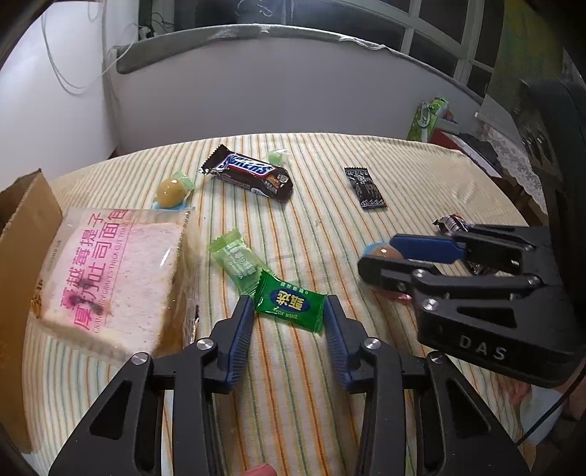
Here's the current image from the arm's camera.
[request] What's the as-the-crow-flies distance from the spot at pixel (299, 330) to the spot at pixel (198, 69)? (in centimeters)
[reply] 66.5 cm
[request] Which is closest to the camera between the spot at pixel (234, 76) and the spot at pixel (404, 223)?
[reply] It's the spot at pixel (404, 223).
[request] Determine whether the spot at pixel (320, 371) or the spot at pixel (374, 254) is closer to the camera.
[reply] The spot at pixel (320, 371).
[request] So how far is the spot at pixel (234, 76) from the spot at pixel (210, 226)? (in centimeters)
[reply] I'd say 57.1 cm.
